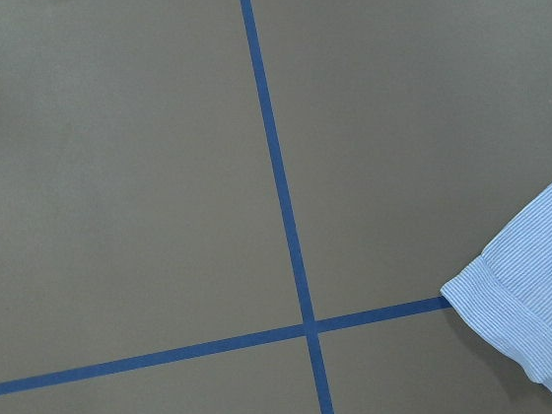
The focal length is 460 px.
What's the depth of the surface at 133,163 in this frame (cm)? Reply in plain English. Maybe 43.1 centimeters.
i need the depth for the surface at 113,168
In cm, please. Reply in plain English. That's 43.3 centimeters.
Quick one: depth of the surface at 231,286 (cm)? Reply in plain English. Somewhere near 39.6 centimeters.
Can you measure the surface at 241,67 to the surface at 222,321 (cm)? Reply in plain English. My estimate is 23.5 centimeters.
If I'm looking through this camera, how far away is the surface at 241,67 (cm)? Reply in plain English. It's about 43.7 centimeters away.
